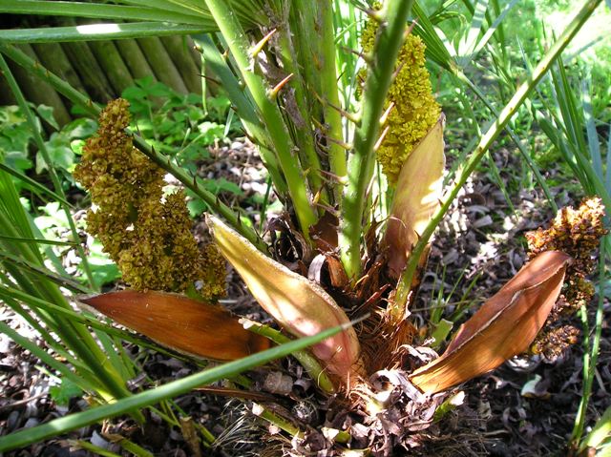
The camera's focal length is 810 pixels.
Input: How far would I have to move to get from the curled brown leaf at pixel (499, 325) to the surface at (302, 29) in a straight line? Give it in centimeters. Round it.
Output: About 28 cm apart.
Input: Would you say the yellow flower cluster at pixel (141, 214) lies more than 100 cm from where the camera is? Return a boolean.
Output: False
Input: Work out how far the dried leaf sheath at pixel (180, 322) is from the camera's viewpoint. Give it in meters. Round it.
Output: 0.65 m, roughly.
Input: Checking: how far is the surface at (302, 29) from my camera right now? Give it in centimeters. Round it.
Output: Roughly 63 cm from the viewpoint.
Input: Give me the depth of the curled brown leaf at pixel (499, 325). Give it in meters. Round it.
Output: The curled brown leaf at pixel (499, 325) sits about 0.63 m away.
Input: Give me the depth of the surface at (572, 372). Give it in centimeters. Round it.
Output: Roughly 94 cm from the viewpoint.
